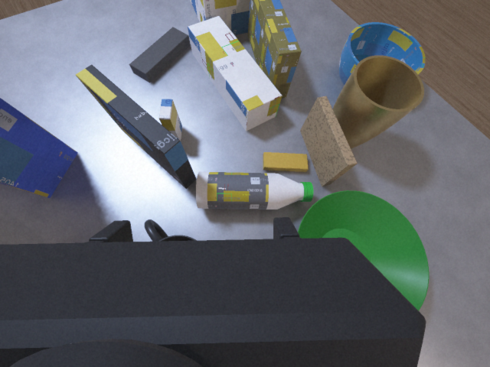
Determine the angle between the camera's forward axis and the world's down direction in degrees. 20 degrees
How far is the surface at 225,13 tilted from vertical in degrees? 0 degrees
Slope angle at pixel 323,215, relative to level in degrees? 46 degrees
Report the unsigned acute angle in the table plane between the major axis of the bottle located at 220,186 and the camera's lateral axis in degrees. 0 degrees
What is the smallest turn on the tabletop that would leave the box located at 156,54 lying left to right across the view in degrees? 57 degrees
